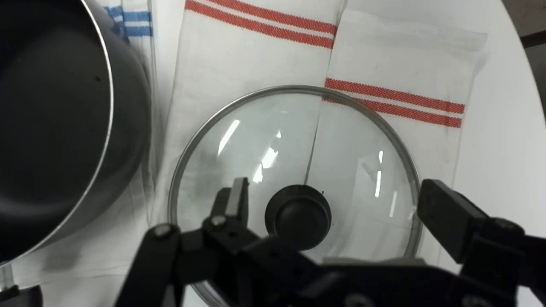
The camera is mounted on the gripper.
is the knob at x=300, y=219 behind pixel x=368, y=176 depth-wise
no
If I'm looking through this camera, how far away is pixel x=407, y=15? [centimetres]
about 31.0cm
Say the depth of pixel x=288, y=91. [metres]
about 0.308m
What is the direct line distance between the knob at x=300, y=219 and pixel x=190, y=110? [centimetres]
about 14.9cm
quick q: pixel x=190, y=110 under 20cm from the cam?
no
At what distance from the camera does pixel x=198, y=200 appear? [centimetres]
about 31.0cm
